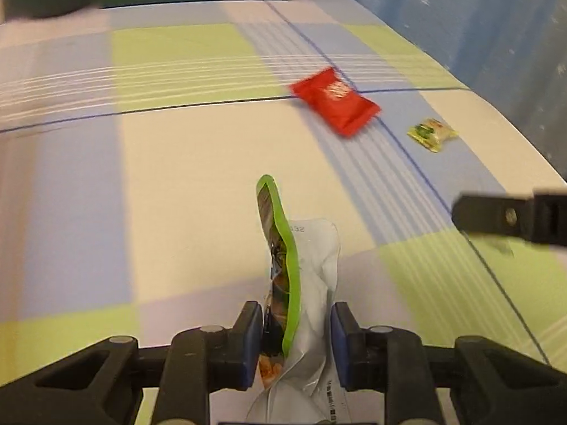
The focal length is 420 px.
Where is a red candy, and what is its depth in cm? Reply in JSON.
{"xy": [325, 93], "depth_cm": 33.8}
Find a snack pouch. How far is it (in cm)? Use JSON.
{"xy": [304, 391], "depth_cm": 12.9}
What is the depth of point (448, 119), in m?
0.391
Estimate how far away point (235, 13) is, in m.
0.491
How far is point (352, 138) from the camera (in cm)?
33.6
